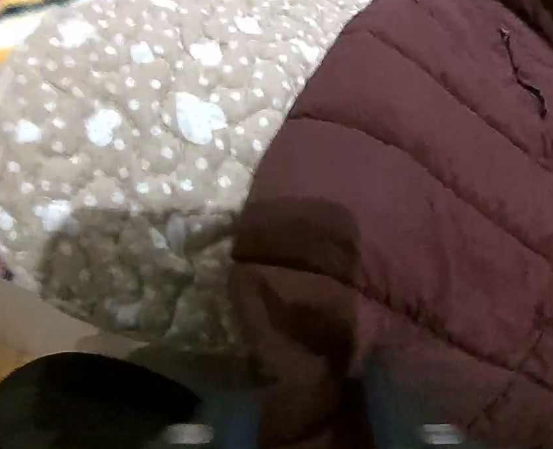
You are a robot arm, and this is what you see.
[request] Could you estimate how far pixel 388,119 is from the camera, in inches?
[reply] Estimated at 5.4 inches.
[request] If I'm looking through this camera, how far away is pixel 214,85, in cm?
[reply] Looks like 14.1 centimetres.
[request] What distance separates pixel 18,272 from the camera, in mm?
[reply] That's 124 millimetres.
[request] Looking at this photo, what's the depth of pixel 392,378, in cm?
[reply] I'd estimate 9.8 centimetres.
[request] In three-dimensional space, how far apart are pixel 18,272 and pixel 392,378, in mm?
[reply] About 129 millimetres.
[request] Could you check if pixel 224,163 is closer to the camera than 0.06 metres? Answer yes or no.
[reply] No
